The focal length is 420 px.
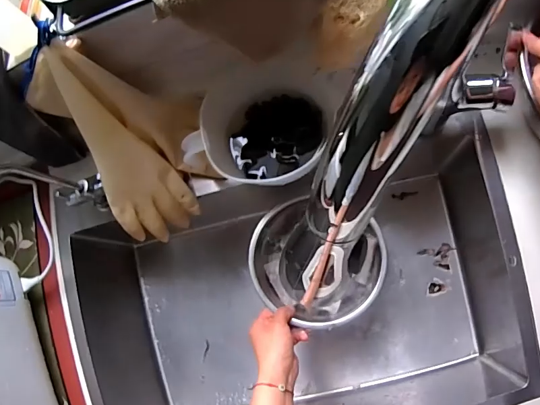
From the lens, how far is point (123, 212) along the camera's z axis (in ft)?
1.693

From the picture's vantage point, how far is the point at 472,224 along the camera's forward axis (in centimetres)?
68.8

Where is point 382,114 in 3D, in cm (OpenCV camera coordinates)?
(3.5, -2.8, 12.7)

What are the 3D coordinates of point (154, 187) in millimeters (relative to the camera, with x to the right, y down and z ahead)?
(-150, -20, 523)

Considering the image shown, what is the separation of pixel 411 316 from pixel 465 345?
0.371 feet

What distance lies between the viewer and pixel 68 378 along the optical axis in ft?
1.815

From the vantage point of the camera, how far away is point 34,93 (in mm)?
424

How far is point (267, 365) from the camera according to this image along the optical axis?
492 millimetres

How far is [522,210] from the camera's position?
0.475 meters

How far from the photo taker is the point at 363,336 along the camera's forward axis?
682 mm

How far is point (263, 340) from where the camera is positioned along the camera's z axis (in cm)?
51.8

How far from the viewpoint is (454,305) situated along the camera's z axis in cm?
66.6

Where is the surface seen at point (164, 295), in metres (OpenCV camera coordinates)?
(-0.207, 0.174, 0.773)
